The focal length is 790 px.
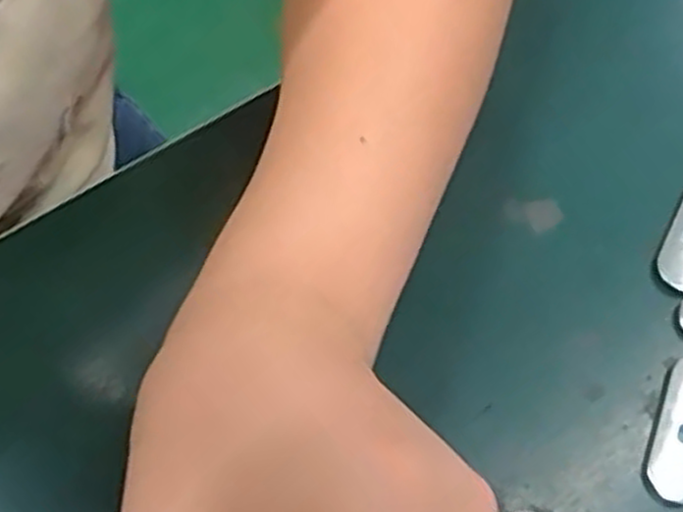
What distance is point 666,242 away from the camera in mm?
283

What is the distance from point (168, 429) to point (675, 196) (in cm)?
22.0

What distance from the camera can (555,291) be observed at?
0.903 ft

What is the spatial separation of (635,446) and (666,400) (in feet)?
0.063

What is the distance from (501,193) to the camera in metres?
0.294

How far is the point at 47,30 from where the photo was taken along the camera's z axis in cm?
24.1

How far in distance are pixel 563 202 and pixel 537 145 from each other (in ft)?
0.089

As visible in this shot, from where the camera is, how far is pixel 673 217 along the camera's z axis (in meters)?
0.287

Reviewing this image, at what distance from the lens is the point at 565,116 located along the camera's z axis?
1.020ft

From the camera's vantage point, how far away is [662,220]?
28.8 cm

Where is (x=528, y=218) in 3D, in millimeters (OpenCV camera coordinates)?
(69, -14, 289)

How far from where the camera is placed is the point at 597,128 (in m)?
0.307

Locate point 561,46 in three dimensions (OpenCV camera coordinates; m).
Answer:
(0.092, -0.086, 0.329)

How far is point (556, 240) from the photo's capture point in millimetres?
285

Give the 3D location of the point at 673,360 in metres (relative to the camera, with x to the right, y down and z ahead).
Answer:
(0.113, 0.036, 0.263)

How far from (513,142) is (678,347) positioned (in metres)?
0.098
